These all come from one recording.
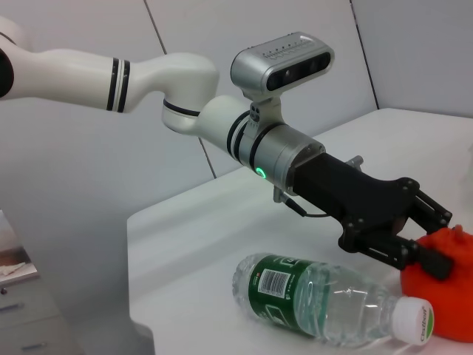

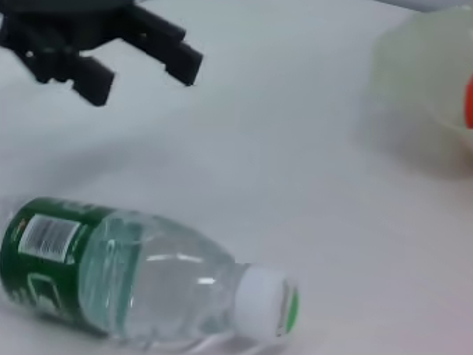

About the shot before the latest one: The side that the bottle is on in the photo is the right.
